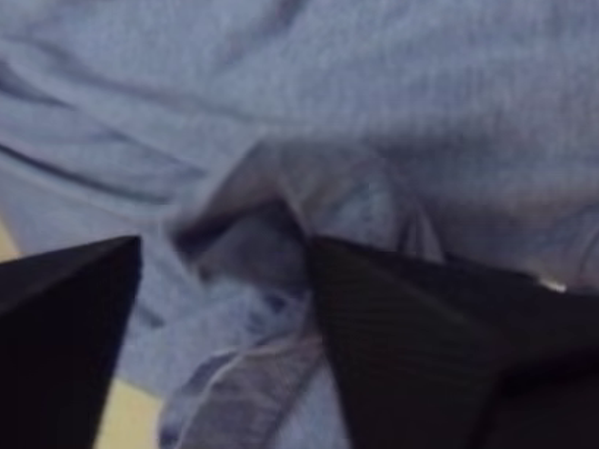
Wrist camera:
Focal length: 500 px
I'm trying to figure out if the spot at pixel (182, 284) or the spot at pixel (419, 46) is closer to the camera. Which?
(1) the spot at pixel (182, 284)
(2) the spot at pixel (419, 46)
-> (2) the spot at pixel (419, 46)
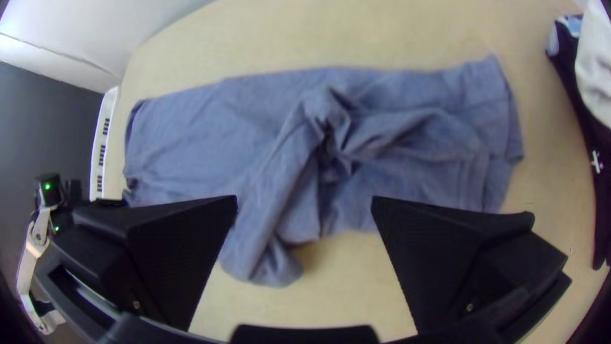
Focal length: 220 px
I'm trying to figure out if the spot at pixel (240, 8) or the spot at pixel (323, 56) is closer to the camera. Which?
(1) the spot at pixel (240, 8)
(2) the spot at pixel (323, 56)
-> (2) the spot at pixel (323, 56)
